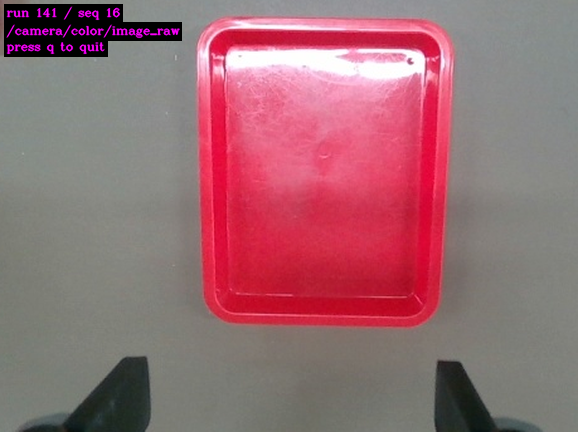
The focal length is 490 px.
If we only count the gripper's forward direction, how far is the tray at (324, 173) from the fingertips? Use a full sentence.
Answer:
The forward offset of the tray at (324, 173) from the gripper's fingertips along the gripper's axis is 393mm.
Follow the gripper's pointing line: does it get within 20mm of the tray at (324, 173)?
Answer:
No
